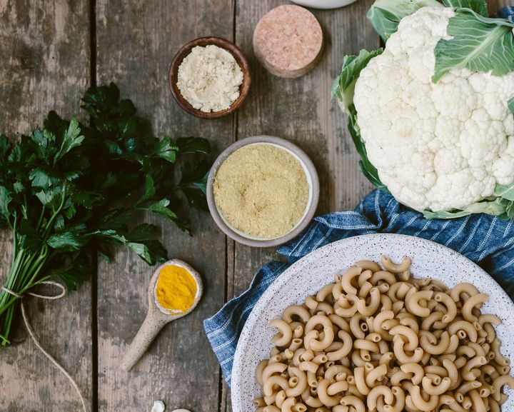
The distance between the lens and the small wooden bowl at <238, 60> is 71.2 centimetres.
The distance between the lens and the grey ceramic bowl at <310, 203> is 71.3 centimetres.
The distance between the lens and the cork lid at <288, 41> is 71.6 centimetres.
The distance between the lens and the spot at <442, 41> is 61.6 centimetres.
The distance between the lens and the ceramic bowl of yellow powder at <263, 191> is 70.9 centimetres.
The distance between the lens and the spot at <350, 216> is 71.4 centimetres.
